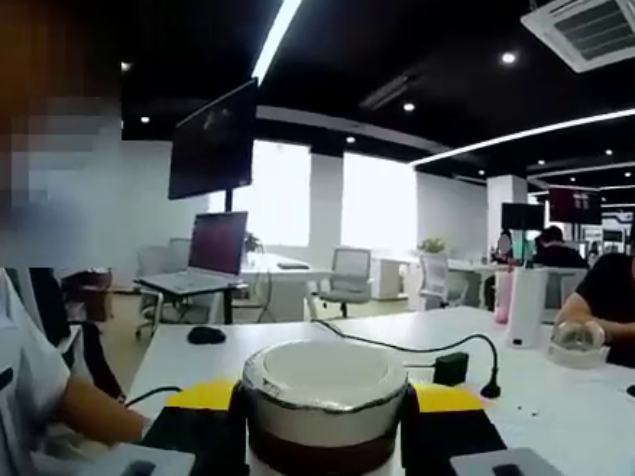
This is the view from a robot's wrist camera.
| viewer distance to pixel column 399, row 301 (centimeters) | 458.7 |
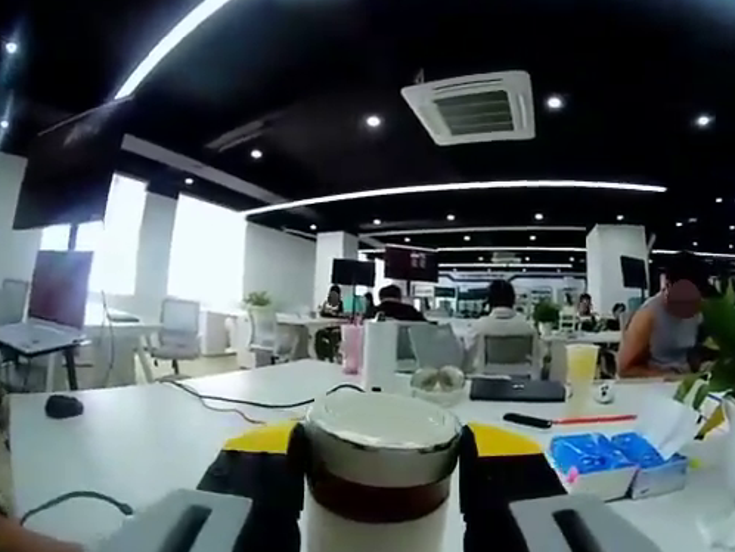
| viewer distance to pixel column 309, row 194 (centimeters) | 523.6 |
